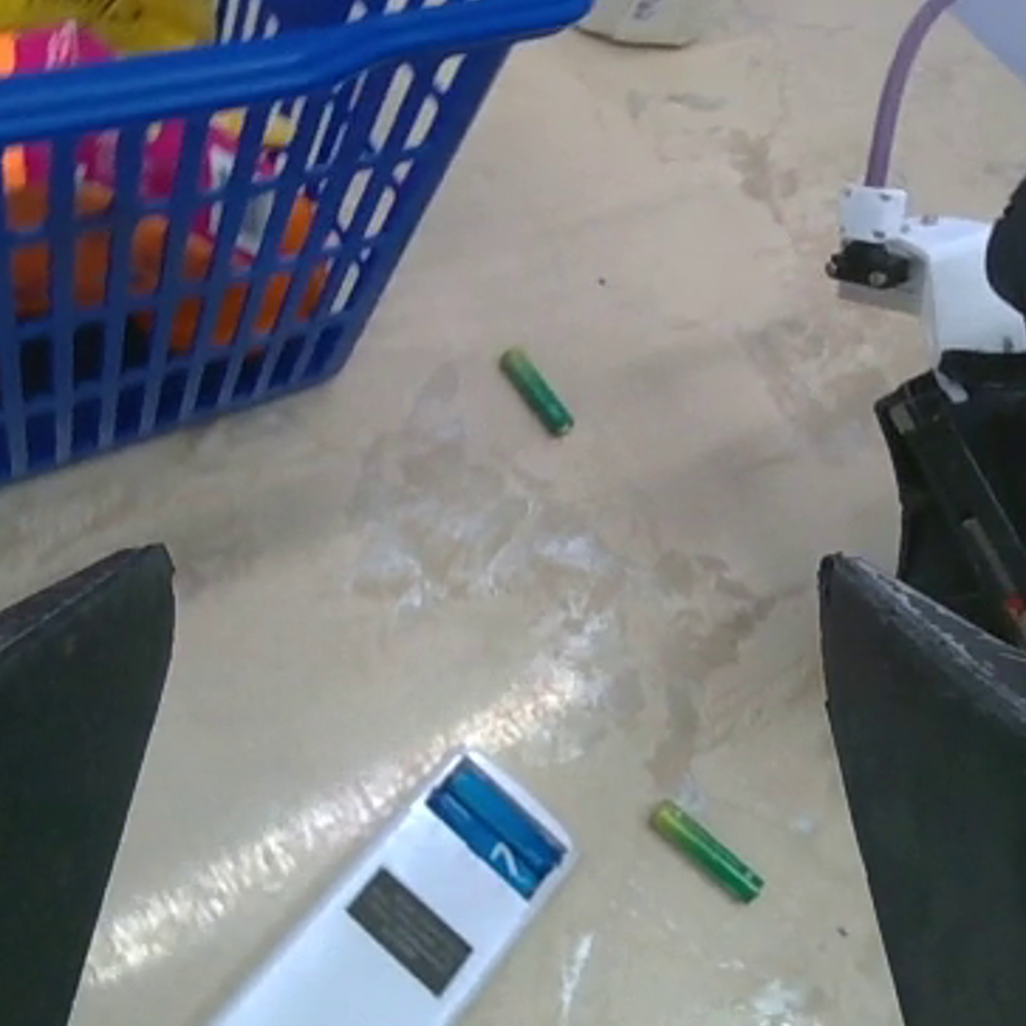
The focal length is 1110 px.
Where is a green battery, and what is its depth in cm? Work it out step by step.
Position in the image: (676, 826)
Opposite edges: (657, 810), (756, 894)
Apparent span = sqrt((756 - 657)**2 + (894 - 810)**2) = 130 px
Actual span ~ 4.2 cm
Depth = focal length * actual span / apparent span = 1110 * 4.2 / 130 = 35.9 cm
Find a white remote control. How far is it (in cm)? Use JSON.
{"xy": [416, 925], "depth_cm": 32.3}
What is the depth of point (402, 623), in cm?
39.7
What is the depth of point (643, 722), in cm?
40.3
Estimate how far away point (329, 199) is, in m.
0.33
